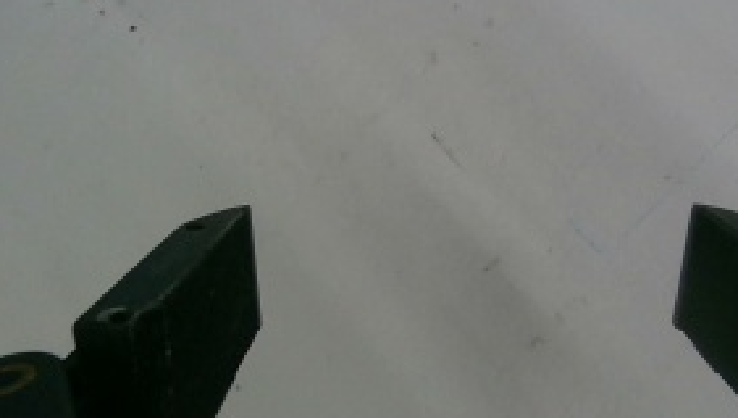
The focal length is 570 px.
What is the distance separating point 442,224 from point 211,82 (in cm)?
9.2

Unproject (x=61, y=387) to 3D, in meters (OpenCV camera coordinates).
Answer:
(-0.033, 0.020, 0.065)

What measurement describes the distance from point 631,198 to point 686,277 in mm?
80

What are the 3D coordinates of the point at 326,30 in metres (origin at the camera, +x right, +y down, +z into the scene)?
(-0.014, -0.061, 0.195)

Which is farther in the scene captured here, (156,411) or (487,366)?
(487,366)

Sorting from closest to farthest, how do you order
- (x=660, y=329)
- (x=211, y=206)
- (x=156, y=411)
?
1. (x=156, y=411)
2. (x=660, y=329)
3. (x=211, y=206)

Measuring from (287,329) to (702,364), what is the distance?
0.128 metres

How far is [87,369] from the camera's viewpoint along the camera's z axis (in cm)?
6.9

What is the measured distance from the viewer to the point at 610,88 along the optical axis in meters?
0.178

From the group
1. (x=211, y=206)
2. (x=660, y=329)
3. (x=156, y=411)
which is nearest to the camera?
(x=156, y=411)

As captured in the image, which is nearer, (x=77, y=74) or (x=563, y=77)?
(x=563, y=77)

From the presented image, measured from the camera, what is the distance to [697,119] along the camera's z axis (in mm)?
172

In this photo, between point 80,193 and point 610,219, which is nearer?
point 610,219

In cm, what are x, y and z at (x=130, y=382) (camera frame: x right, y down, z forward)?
(-2.7, 2.0, 6.8)

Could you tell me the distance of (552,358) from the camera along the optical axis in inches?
6.72

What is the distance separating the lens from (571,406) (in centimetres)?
16.8

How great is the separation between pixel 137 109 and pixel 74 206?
0.129ft

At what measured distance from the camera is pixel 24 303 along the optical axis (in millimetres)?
200

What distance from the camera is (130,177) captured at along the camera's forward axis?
20.0cm

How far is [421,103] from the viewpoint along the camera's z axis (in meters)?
0.187

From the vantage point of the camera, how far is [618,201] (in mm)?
173

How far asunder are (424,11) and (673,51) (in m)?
0.082
